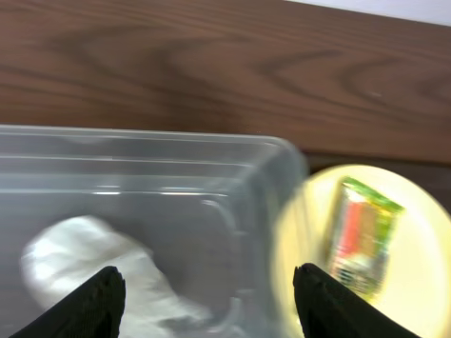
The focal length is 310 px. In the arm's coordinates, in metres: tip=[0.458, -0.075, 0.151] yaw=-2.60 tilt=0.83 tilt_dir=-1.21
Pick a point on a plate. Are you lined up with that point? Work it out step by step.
Plate: at (428, 298)
Where the gripper would land if it went straight down: (164, 283)
Error right in the image: about 0.231 m
Error up in the image: about -0.010 m
Image right, in the arm's axes = (cos(yaw), sin(yaw)) = (cos(-2.60), sin(-2.60)) = (-0.857, -0.516)
Image up, in the arm's axes = (-sin(yaw), cos(yaw)) = (0.516, -0.857)
Move = error right * image right + error up * image up = 0.231 * (-0.857, -0.516) + (-0.010) * (0.516, -0.857) = (-0.203, -0.111) m
Target = tip + move = (0.458, -0.075) + (-0.203, -0.111) = (0.255, -0.186) m
Distance to move = sqrt((-0.203)^2 + (-0.111)^2) = 0.231 m
Lined up (within 0.02 m)? 0.231 >= 0.02, so no
